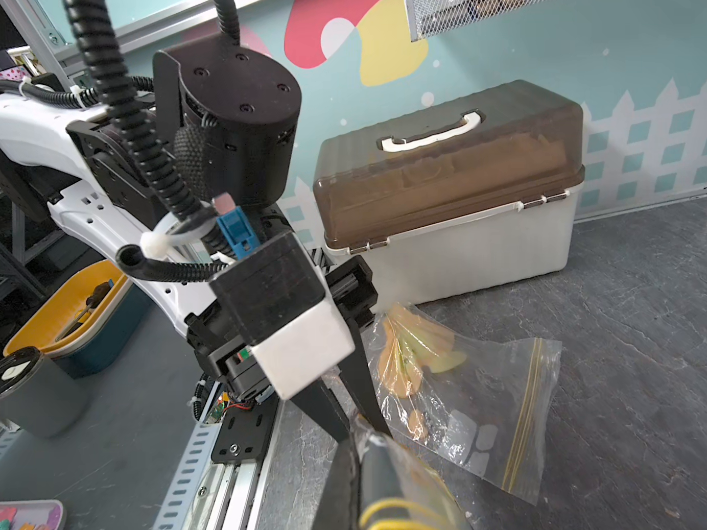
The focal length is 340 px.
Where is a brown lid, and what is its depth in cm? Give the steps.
Location: (488, 150)
Edge pixels: (315, 196), (581, 126)
Span in the image = √((581 − 315)² + (196 − 126)²) = 275 px
Real span ≈ 31.6 cm
Distance = focal length × real span / span in the image = 340 × 31.6 / 275 = 39.1 cm
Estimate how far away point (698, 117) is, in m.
0.551
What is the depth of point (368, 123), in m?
0.583
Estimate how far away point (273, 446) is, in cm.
42.0
